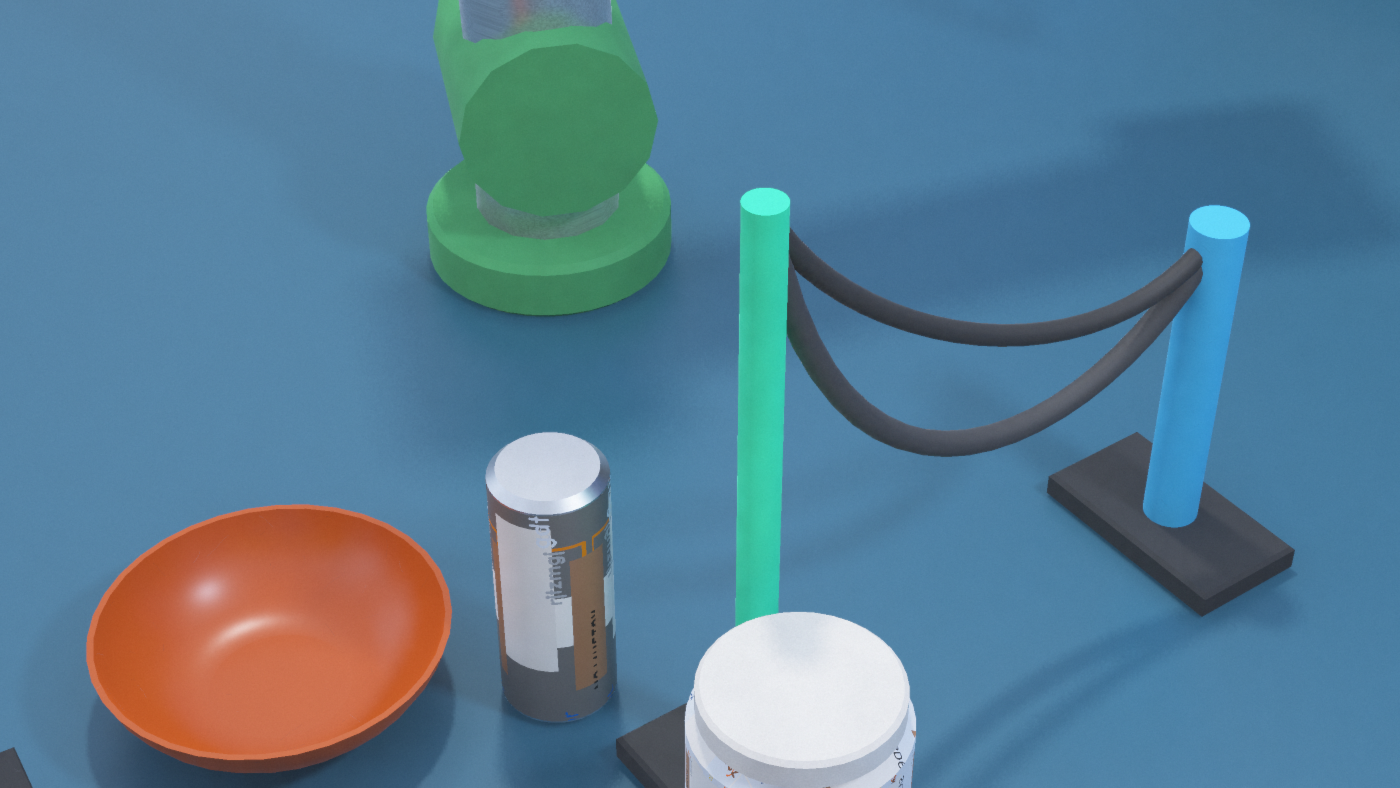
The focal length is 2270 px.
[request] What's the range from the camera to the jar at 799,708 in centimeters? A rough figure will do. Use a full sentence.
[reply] The distance between the camera and the jar at 799,708 comes out to 86 cm.
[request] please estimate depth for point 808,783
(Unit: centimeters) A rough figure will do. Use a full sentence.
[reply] Along the camera's viewing axis, point 808,783 is 84 cm out.
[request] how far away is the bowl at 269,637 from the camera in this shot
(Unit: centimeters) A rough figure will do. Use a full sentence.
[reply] The depth of the bowl at 269,637 is 107 cm.
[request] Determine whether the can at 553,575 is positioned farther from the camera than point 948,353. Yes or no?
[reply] No
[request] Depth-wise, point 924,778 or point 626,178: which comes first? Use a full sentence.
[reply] Looking at point 924,778 and point 626,178, what sits nearer the lens is point 924,778.
